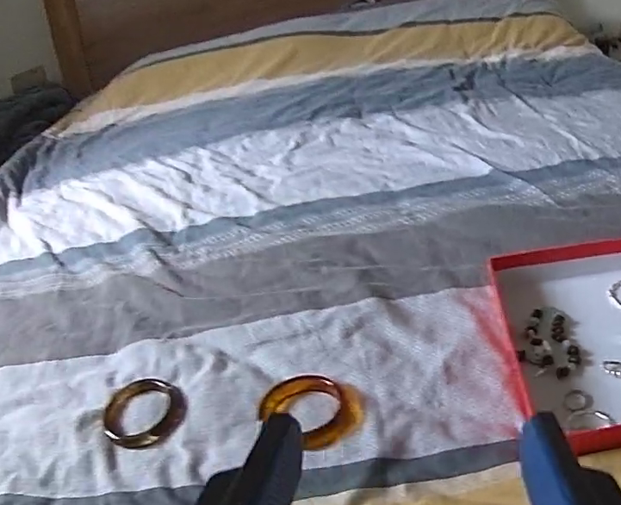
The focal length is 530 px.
In this image, which is closer: the surface at (304, 76) or the surface at (505, 440)?
Answer:
the surface at (505, 440)
Depth of the surface at (21, 173) from the viewer? (in inches)
Answer:
46.5 inches
Would you say the surface at (506, 69) or the surface at (381, 181) is farther from the camera?
Answer:
the surface at (506, 69)
